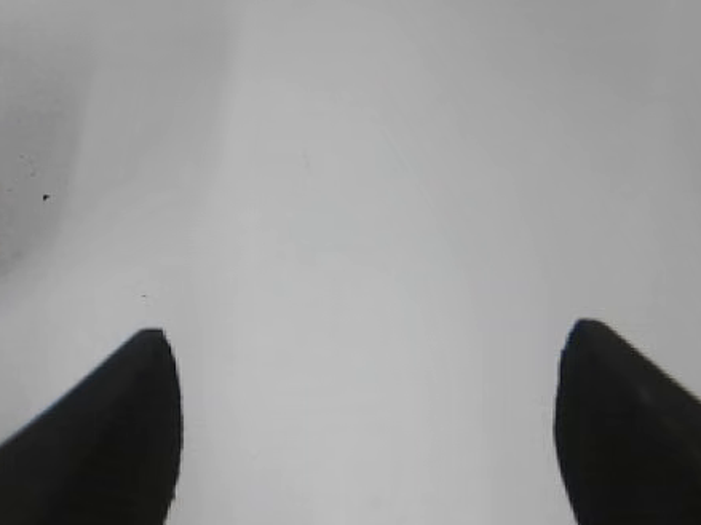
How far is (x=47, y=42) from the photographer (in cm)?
50.4

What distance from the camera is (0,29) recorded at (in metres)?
0.513

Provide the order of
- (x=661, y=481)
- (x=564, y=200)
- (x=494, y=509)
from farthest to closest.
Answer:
(x=564, y=200)
(x=494, y=509)
(x=661, y=481)

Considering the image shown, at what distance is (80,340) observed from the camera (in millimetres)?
391

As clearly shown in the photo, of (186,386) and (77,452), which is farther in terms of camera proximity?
(186,386)

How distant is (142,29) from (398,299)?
25.8 cm

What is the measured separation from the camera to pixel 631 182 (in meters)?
0.421

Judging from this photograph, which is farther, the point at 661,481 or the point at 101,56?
the point at 101,56

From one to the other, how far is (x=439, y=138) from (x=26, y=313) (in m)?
0.237

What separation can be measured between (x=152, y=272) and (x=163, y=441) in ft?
1.001

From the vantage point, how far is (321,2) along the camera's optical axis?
0.512 metres

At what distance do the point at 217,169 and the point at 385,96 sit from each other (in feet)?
0.357

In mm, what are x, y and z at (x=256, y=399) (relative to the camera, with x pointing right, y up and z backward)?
(-43, -63, -368)

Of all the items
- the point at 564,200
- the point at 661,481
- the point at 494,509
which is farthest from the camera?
the point at 564,200

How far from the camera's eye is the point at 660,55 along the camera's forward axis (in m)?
0.469

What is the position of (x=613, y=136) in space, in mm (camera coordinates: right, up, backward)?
(149, 72, -438)

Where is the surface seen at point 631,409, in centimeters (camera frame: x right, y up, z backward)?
(3.3, -1.7, -9.2)

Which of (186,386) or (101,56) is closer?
(186,386)

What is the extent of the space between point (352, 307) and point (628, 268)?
0.141 metres

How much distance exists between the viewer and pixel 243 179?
437mm

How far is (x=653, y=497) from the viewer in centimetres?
8.7

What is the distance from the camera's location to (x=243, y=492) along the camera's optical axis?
1.136 feet

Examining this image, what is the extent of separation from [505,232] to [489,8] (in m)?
0.175
